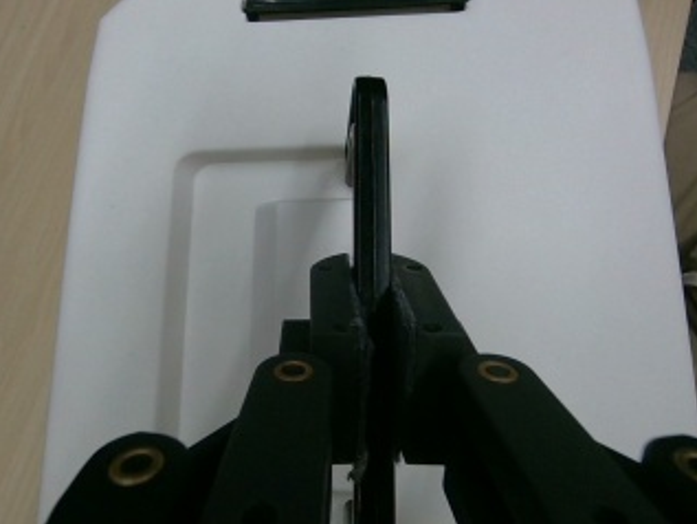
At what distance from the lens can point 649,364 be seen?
0.11 m

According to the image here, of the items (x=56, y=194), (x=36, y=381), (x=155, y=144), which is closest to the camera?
(x=155, y=144)

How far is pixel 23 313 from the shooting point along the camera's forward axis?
0.35 metres

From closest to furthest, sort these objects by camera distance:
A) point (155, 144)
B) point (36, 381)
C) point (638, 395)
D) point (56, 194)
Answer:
point (638, 395), point (155, 144), point (36, 381), point (56, 194)

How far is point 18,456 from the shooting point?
0.33m

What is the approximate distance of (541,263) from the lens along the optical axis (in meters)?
0.12

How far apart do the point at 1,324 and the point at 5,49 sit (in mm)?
248

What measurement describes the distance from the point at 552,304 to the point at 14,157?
0.43 meters

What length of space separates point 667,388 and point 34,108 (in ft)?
1.54

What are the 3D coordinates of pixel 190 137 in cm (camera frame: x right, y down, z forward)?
(-4.4, -3.4, 12.9)

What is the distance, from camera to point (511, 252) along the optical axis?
117 millimetres

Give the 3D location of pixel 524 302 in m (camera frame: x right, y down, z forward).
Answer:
(0.041, 0.009, 0.114)

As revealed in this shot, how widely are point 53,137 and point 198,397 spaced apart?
0.36 metres

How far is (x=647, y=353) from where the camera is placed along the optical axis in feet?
0.36

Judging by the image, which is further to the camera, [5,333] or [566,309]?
[5,333]

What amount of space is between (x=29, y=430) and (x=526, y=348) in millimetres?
362

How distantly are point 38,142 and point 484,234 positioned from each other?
1.330ft

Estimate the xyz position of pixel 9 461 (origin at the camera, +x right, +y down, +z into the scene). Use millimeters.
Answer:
(-242, 142, 326)

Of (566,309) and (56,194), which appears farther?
(56,194)

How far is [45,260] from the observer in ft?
1.18

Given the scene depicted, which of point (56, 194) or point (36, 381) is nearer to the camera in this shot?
point (36, 381)

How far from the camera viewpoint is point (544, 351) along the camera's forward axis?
111 mm

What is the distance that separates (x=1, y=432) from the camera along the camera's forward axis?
33.1 centimetres
